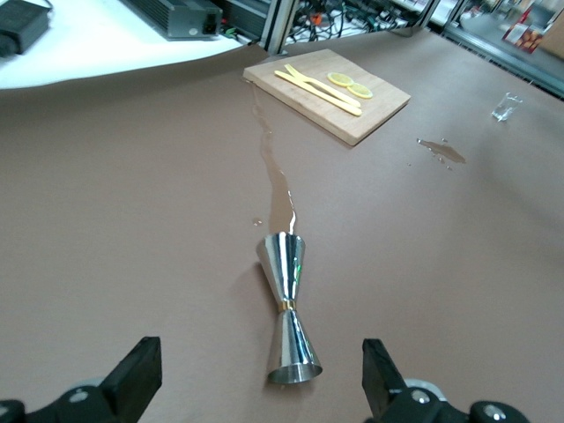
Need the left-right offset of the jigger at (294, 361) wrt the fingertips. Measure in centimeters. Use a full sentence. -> For the fingers to line up with the jigger, the hand should shift 1.8 cm right.
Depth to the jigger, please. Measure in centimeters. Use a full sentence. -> Along the camera's viewing axis, the jigger is 26.1 cm out.
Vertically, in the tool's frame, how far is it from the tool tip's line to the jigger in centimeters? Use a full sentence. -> In the tool frame, the up-or-down offset from the tool line to the jigger is 5.9 cm down.
